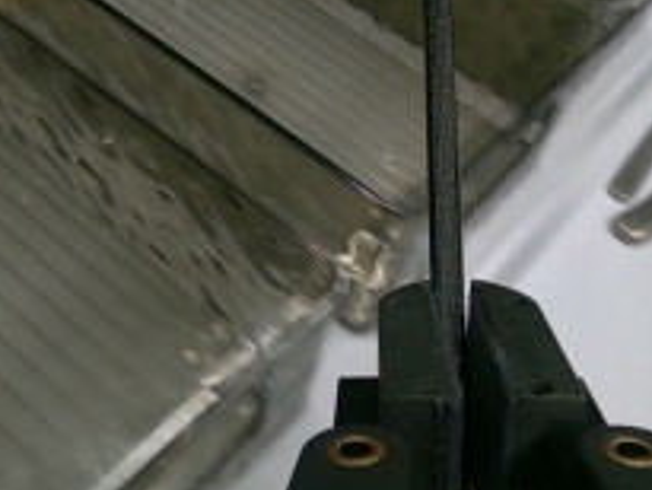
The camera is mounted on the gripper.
The photo places the surface at (179, 167) at a depth of 223 mm.
A string stretched from the surface at (415, 106) to the surface at (166, 287) would measure 163 mm.
From where the picture was taken, the surface at (166, 287) is about 272 mm away.
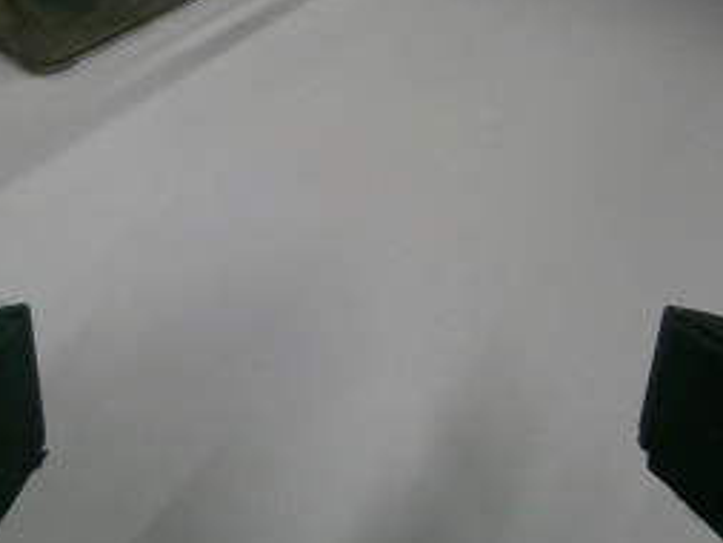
The photo places the surface at (715, 158) at a depth of 240 mm.
A string stretched from the surface at (170, 510) to the surface at (715, 158) would measure 222 mm.
From where the picture was taken, the surface at (687, 464) is about 81 mm away.
